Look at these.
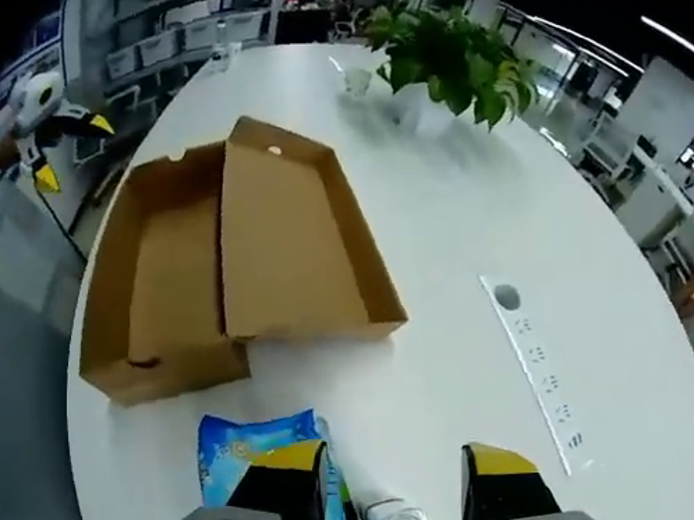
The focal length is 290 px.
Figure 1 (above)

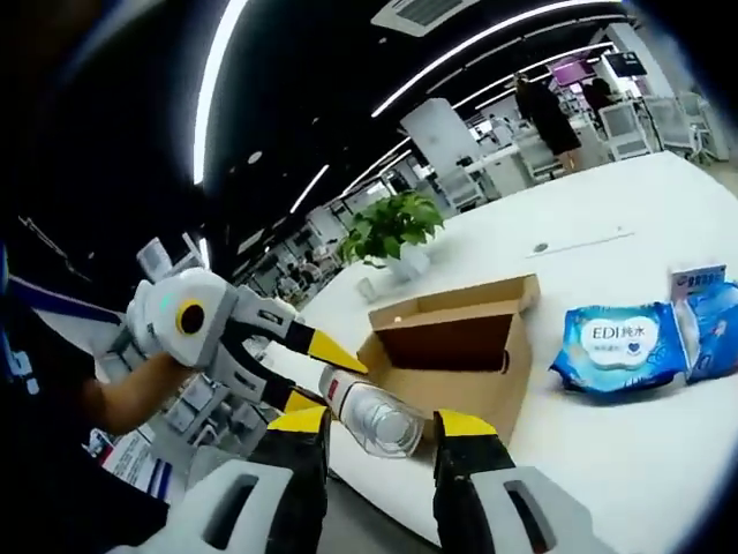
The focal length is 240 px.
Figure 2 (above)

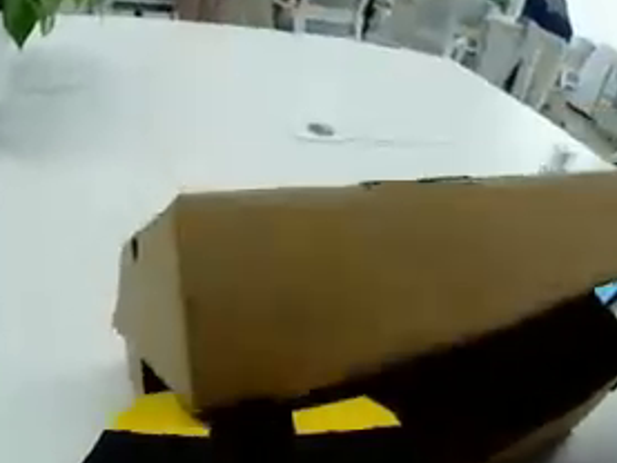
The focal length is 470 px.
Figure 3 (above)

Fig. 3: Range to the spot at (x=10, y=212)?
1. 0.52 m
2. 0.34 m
2
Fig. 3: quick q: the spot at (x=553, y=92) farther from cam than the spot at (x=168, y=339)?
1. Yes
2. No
1
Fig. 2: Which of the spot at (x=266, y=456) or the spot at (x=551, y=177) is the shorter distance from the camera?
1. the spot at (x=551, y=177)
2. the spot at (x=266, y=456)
2
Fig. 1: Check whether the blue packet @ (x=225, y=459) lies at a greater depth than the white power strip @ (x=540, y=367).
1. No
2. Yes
1
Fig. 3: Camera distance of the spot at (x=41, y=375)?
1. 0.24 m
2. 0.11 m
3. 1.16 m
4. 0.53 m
1
